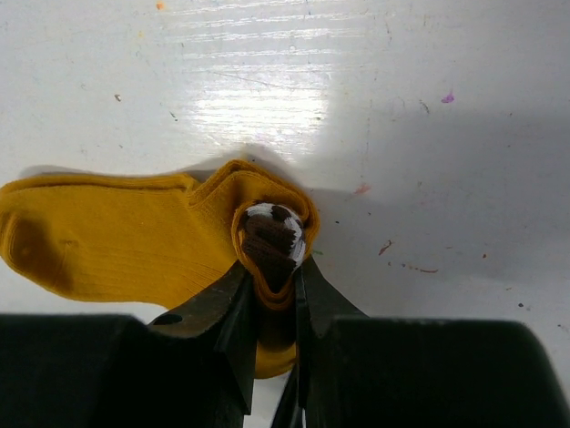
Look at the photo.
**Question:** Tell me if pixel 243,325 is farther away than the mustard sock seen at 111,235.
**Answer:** No.

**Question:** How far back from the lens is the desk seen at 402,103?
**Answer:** Approximately 10.9 centimetres.

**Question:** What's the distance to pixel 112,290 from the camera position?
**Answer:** Approximately 20.8 centimetres.

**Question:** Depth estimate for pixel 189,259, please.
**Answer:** Approximately 17.8 centimetres.

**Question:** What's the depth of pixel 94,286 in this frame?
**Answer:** Approximately 21.0 centimetres.

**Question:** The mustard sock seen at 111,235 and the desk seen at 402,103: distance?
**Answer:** Approximately 15.5 centimetres.

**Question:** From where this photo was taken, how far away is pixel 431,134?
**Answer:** Approximately 11.1 centimetres.

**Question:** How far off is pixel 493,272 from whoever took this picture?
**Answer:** Approximately 13.1 centimetres.

